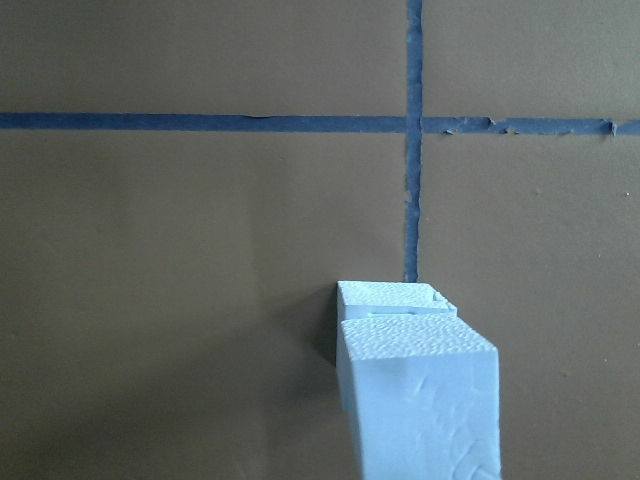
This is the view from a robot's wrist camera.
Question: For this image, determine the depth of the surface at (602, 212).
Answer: roughly 30.1 cm

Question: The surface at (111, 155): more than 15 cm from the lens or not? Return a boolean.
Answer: true

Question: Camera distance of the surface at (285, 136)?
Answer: roughly 28.4 cm

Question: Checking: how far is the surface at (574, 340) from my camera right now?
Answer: roughly 30.8 cm

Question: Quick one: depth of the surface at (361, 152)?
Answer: roughly 28.6 cm

